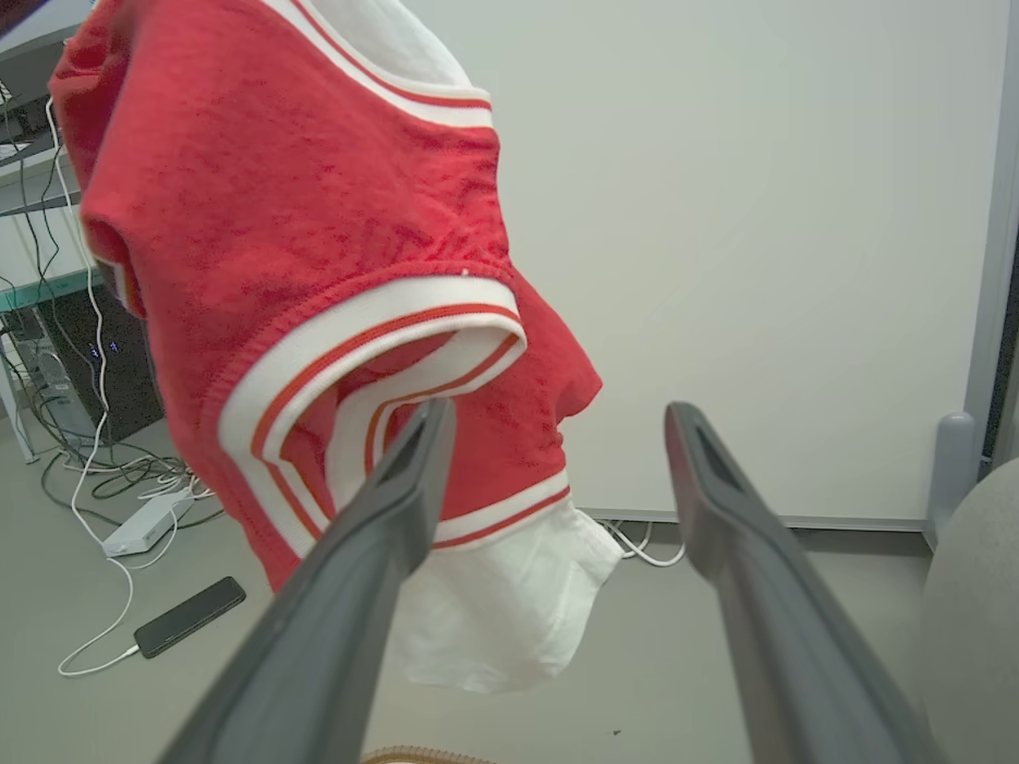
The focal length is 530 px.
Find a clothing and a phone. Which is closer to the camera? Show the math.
Clothing: pixel (286, 159), depth ≈ 13.9 cm
Phone: pixel (193, 614), depth ≈ 87.8 cm
Compare the depths: 13.9 < 87.8
Closer: clothing
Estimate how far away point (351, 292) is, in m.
0.145
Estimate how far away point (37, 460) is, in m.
1.620
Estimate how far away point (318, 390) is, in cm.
14.4
